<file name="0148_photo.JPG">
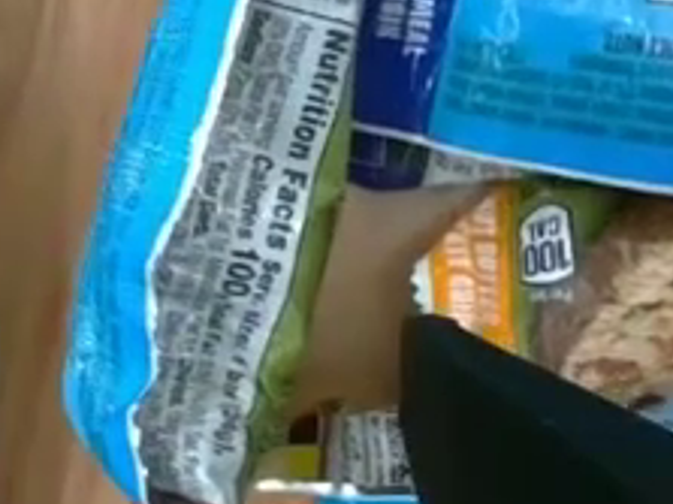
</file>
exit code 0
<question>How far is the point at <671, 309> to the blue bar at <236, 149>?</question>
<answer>2.3 inches</answer>
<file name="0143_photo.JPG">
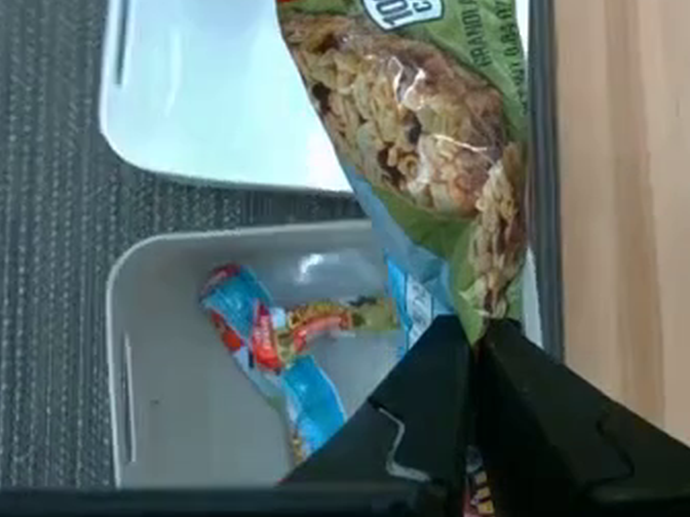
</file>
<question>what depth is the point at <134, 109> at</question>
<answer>13.2 inches</answer>
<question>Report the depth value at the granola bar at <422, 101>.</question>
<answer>3.6 inches</answer>
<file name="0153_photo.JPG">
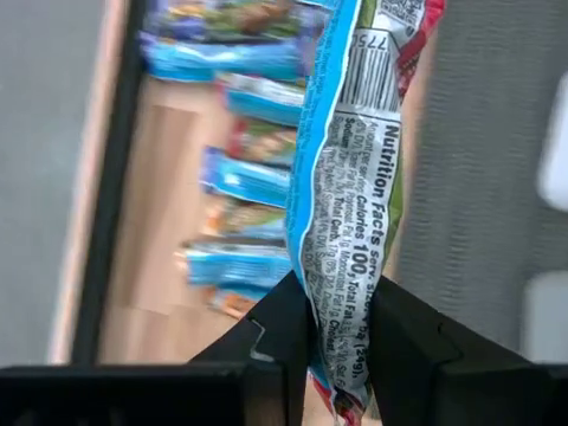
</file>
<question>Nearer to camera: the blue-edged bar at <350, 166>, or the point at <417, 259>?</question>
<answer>the blue-edged bar at <350, 166></answer>
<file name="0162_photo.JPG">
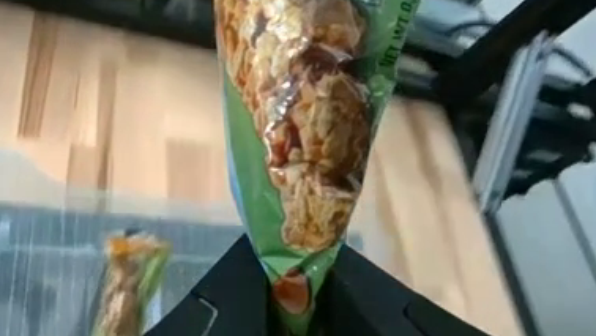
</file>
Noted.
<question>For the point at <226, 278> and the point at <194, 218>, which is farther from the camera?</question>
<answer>the point at <194, 218></answer>
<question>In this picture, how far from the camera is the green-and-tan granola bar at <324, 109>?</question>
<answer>3.0 inches</answer>
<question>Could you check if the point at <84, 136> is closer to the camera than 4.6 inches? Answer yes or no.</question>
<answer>no</answer>
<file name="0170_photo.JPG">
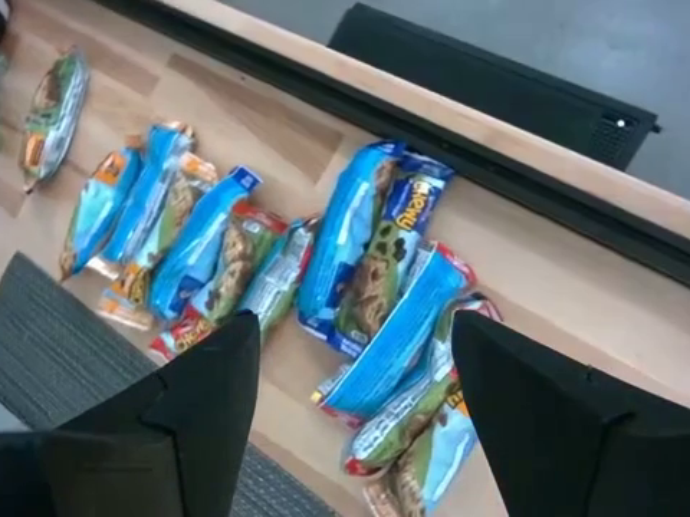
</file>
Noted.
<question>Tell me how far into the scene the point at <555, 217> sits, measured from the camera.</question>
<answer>10.9 inches</answer>
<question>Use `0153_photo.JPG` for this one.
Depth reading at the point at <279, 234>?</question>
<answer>11.6 inches</answer>
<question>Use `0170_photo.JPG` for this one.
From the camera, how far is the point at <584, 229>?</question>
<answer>10.6 inches</answer>
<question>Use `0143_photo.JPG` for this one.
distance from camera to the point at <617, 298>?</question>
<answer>16.4 inches</answer>
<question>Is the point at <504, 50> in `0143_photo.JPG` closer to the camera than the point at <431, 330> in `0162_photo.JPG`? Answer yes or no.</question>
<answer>no</answer>
